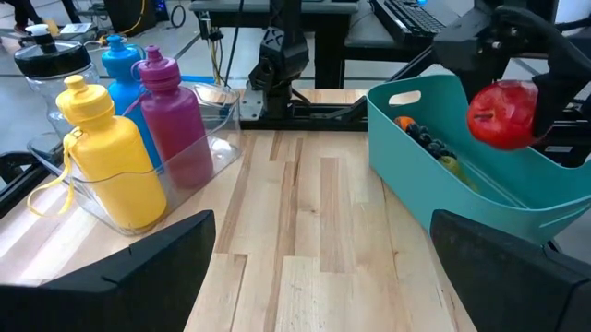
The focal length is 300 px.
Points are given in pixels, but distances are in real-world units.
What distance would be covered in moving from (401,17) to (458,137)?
0.505 m

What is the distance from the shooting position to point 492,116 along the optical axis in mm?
327

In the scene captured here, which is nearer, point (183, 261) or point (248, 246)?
point (183, 261)

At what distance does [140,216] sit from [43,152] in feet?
0.517

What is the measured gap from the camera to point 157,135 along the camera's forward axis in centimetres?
39.3

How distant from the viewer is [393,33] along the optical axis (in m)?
0.811

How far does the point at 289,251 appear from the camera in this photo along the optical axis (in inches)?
14.58

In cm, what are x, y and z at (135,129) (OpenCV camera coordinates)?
(-18.9, -4.6, 34.6)

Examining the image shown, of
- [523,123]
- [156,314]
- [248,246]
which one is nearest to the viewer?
[156,314]

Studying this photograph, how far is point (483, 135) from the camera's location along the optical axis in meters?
0.337

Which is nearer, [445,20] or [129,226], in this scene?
[129,226]

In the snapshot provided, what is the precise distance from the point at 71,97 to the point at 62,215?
0.219m

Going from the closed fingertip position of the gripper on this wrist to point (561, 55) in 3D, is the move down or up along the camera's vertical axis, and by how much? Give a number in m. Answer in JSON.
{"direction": "up", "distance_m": 0.113}

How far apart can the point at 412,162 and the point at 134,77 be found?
0.372m

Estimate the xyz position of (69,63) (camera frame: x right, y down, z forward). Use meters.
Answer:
(-0.254, -0.117, 0.328)

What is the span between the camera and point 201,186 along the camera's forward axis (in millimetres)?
458

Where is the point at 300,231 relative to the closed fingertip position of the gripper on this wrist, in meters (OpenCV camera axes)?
(-0.007, 0.064, 0.284)

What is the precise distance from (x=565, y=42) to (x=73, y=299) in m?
0.344

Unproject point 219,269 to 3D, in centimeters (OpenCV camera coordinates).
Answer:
(-9.2, 11.8, 35.0)

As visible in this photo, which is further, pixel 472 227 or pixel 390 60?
pixel 390 60

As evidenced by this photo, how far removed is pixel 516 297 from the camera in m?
0.071

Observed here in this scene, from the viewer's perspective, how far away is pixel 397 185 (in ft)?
1.370

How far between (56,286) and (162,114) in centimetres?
35.4

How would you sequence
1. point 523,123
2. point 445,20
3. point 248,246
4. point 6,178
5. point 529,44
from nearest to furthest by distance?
point 529,44
point 523,123
point 248,246
point 6,178
point 445,20

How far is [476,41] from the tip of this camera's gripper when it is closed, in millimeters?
246

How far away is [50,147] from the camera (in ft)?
1.313

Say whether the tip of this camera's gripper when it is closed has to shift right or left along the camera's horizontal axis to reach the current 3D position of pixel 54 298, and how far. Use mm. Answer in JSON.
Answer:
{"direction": "left", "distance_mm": 46}
